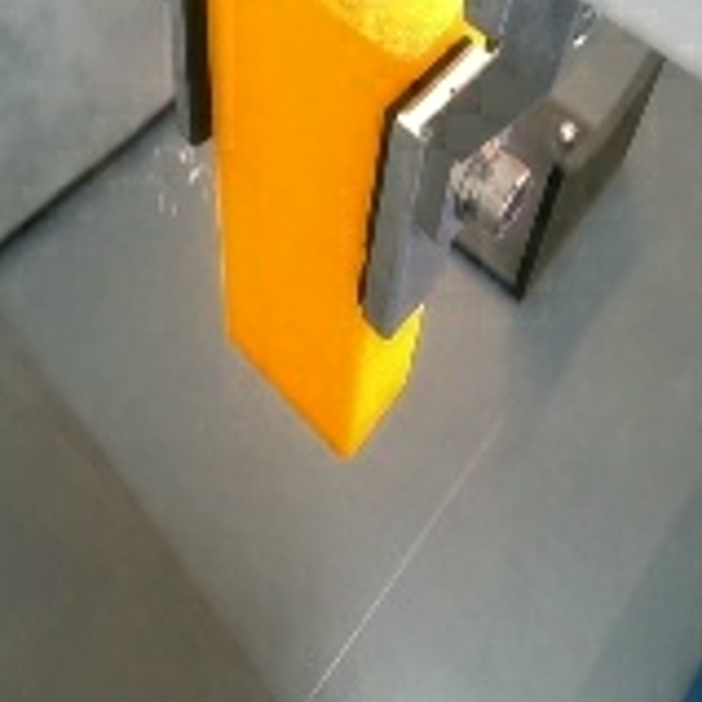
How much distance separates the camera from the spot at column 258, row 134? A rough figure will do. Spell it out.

Six inches.

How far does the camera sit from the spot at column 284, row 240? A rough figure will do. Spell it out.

Six inches.

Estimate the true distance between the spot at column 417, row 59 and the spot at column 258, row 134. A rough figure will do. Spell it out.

Two inches.

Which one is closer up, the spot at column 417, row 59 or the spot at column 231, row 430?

The spot at column 417, row 59.

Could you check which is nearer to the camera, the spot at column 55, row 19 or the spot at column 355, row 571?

The spot at column 355, row 571.

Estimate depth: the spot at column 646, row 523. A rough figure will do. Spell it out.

Thirteen inches.

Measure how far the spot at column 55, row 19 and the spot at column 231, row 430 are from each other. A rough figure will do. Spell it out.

Eight inches.

